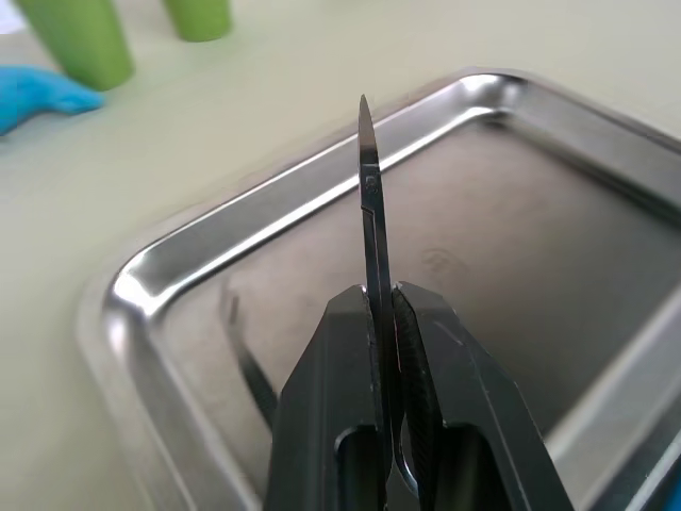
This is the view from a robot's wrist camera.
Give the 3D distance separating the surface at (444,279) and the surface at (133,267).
14.7 cm

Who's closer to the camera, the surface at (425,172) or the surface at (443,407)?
The surface at (443,407)

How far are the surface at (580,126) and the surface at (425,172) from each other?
9.7 cm

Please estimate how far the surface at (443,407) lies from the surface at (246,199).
17.8 cm

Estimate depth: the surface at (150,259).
20.1 cm

